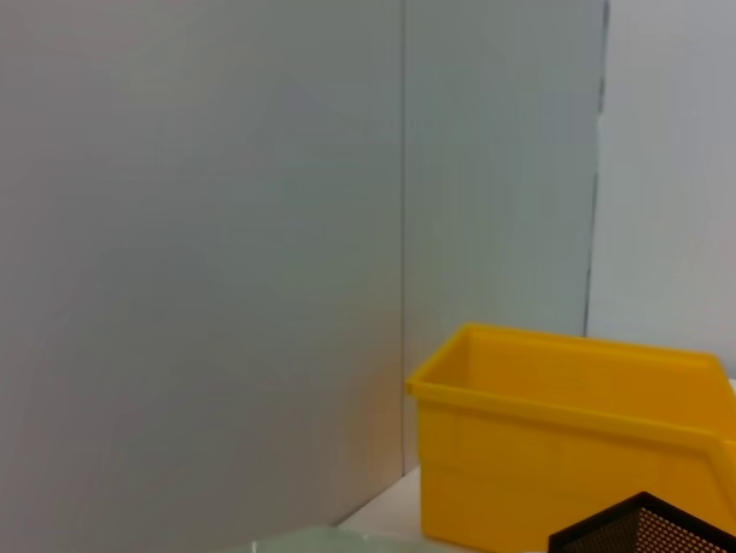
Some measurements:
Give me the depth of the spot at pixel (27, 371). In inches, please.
12.5

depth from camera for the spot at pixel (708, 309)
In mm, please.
813

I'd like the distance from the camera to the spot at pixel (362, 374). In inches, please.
20.7

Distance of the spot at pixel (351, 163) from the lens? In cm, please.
48.3

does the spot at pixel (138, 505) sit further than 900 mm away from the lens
no

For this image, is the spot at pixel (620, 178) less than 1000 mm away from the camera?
yes

